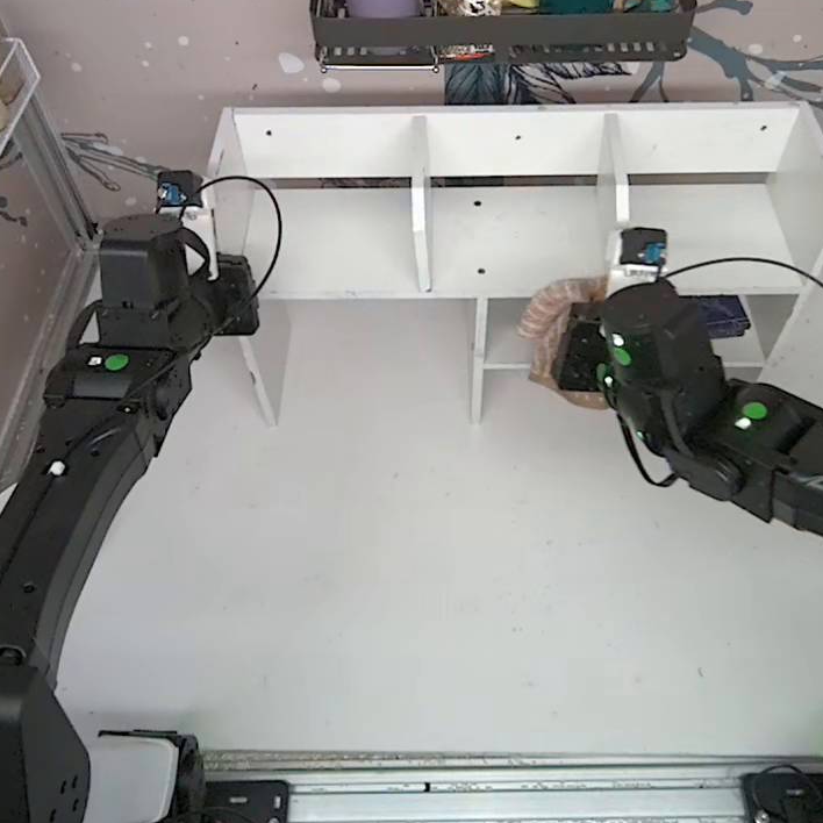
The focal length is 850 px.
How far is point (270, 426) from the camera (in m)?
1.014
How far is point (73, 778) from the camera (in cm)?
45.0
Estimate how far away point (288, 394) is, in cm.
105.1
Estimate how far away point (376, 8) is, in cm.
84.8
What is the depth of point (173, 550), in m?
0.915
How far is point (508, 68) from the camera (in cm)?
113.1
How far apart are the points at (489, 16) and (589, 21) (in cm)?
10.1
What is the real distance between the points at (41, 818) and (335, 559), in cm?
48.8
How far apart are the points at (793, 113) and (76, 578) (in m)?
0.742
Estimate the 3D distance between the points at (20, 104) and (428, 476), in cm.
60.9
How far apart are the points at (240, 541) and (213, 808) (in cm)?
25.2
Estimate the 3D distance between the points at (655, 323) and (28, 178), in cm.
93.0
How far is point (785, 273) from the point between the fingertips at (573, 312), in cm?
19.4
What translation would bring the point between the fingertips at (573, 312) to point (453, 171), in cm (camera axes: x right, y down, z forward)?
-11.3, -14.4, 7.4
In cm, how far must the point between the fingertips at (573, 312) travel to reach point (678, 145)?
21.4
